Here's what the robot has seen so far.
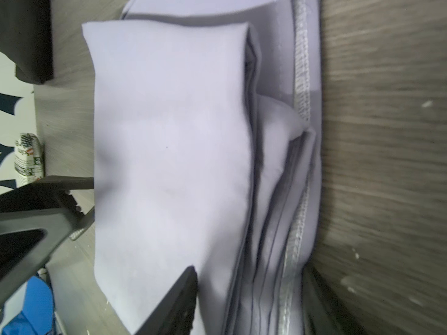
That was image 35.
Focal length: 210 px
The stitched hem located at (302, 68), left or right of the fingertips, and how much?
2.2 cm to the right
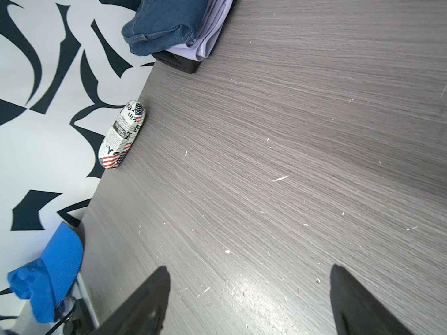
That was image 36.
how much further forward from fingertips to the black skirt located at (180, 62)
39.5 cm
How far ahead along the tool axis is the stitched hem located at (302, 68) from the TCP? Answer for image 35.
2.9 cm
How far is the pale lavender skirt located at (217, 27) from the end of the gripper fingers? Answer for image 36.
40.0 cm
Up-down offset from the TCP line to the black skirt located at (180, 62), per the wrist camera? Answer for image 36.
6.3 cm up
